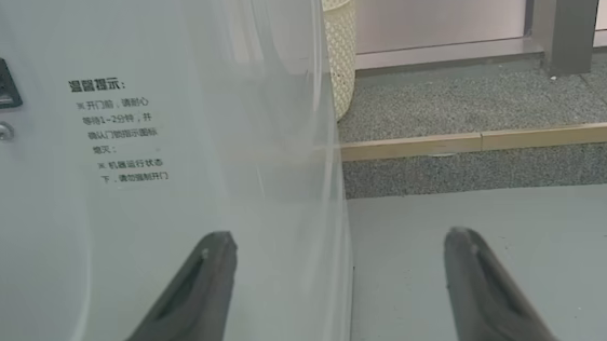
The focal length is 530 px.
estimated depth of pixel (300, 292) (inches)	15
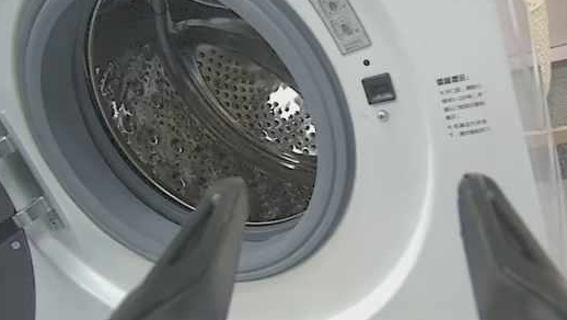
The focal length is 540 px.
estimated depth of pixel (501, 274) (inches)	3
